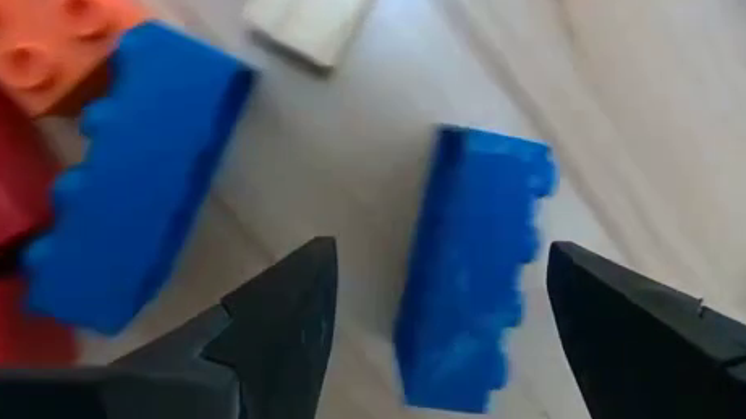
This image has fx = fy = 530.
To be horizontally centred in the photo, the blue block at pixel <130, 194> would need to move right.
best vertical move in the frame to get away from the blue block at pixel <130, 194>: down
